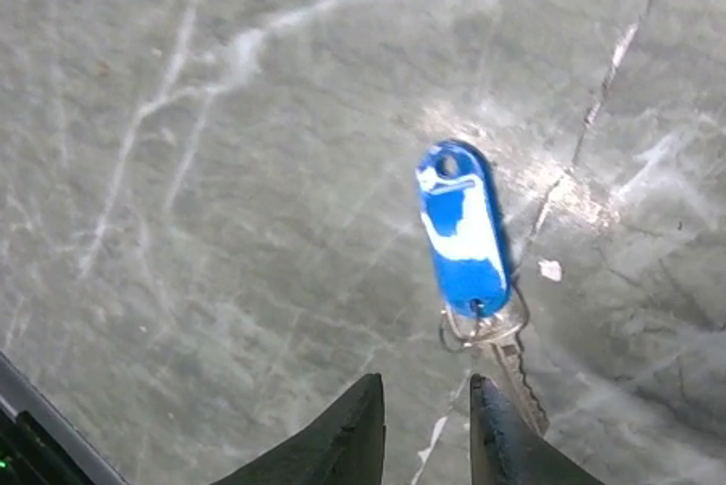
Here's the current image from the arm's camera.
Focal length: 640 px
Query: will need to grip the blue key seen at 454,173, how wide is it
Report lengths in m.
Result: Approximately 0.021 meters.
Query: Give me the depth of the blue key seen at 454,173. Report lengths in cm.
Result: Approximately 17.0 centimeters.
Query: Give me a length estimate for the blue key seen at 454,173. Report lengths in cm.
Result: Approximately 4.9 centimeters.
